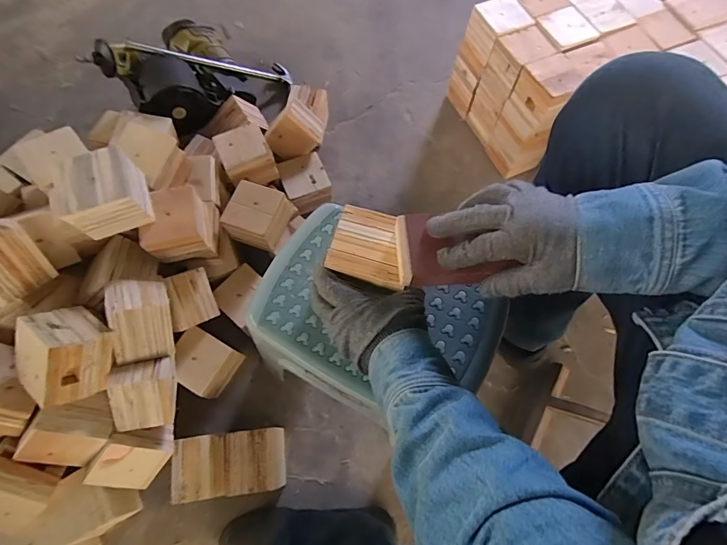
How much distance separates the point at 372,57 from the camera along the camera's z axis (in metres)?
1.137

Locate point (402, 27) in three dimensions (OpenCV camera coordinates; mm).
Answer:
(111, -701, 1172)

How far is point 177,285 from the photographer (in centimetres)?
70.2

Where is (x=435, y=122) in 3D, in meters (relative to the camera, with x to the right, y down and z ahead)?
(0.183, -0.380, 1.040)

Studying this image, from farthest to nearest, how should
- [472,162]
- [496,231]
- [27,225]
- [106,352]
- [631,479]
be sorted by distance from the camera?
[472,162], [27,225], [106,352], [496,231], [631,479]

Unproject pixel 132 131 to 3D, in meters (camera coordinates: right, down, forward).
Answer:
(-0.388, -0.237, 0.687)

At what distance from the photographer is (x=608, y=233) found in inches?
13.78

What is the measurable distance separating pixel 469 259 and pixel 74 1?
57.97 inches

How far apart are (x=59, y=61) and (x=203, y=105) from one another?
1.862 feet

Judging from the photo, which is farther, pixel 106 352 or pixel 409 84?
pixel 409 84

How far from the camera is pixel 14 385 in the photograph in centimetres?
57.6

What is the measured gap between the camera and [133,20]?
1191 millimetres

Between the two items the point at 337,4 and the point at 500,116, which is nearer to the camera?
the point at 500,116

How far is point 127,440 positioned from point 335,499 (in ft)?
1.191

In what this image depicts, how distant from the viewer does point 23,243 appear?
0.583 metres

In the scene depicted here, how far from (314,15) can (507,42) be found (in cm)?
62.2

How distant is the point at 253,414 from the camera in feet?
2.563

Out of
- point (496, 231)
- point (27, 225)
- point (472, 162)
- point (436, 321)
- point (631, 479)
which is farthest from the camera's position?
point (472, 162)

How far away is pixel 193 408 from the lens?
78.3 cm

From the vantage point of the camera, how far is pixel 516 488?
0.893 feet

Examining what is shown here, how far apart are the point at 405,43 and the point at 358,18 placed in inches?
6.77

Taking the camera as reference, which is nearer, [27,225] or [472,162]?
[27,225]

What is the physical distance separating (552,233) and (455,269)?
9.5 cm
